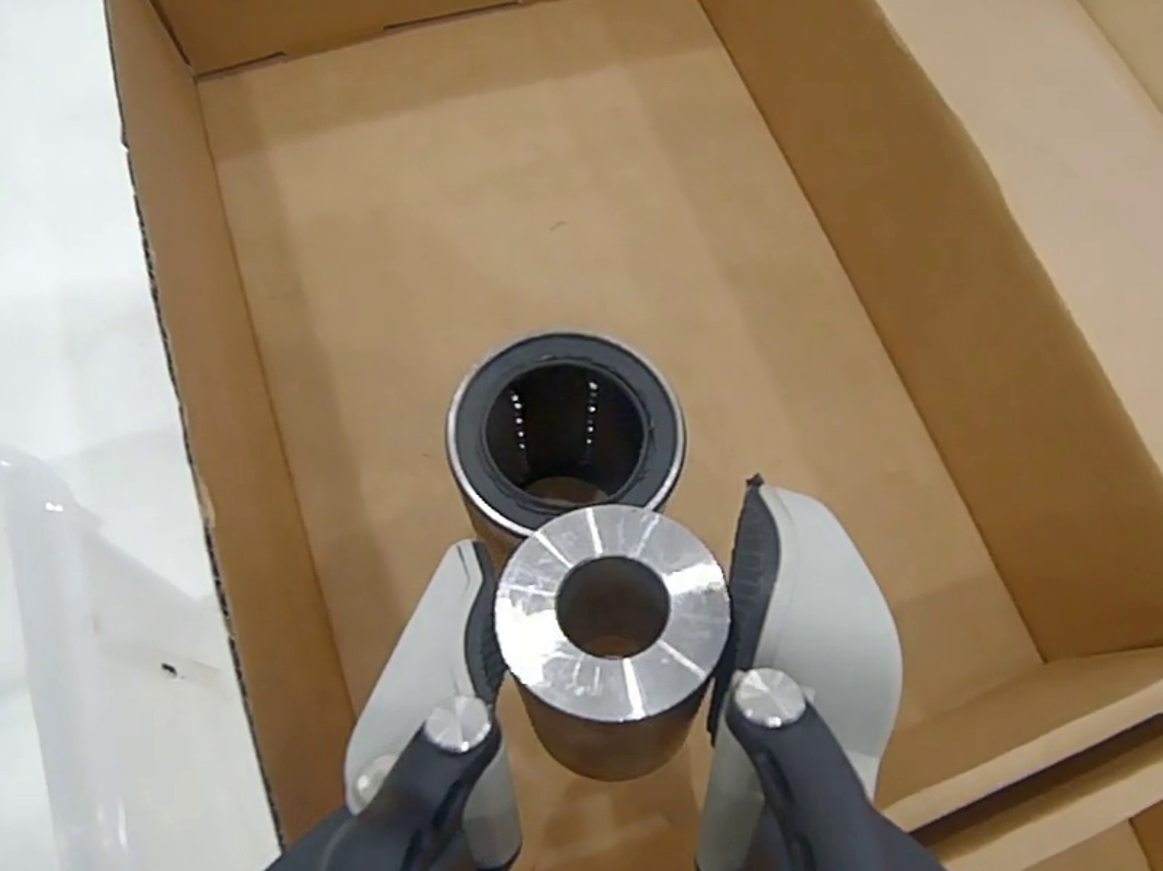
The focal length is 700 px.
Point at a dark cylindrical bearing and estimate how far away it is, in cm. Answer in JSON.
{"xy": [562, 421], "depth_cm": 17.0}
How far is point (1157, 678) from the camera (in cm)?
14.7
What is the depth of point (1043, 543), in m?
0.20
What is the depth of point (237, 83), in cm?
24.9
